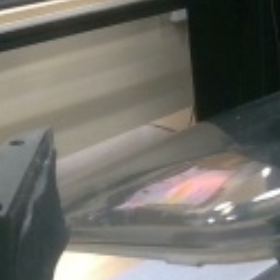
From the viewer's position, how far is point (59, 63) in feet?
4.877

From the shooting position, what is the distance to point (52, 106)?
1513mm

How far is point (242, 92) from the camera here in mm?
1479

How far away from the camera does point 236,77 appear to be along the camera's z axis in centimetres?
144.9

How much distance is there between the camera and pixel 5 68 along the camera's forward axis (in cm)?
138.6

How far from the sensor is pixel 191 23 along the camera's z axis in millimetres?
1320

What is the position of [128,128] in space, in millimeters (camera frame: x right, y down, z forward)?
(-43, -40, 1728)

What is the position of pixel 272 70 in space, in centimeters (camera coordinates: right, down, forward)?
(38.2, -20.2, 143.6)

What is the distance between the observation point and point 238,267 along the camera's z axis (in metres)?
0.311

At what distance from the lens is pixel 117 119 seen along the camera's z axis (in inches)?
66.28

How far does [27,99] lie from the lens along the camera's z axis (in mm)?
1457
